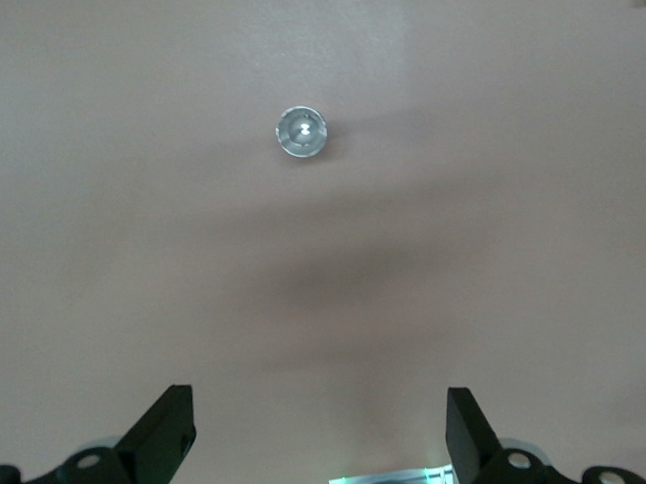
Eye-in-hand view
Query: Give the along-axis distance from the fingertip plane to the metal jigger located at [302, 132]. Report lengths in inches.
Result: 13.7 in
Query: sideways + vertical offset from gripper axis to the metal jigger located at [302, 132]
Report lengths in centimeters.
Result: Left by 4.4 cm, up by 14.5 cm
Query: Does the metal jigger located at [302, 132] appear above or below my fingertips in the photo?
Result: Above
